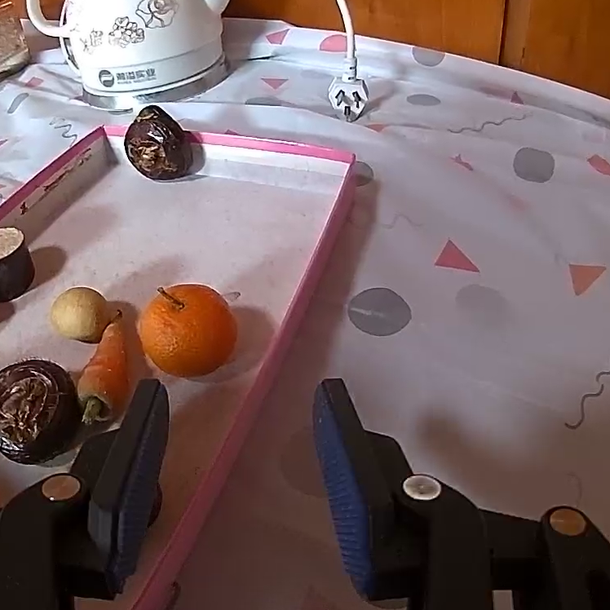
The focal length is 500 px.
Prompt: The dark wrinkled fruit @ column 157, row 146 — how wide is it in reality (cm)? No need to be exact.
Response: 5 centimeters

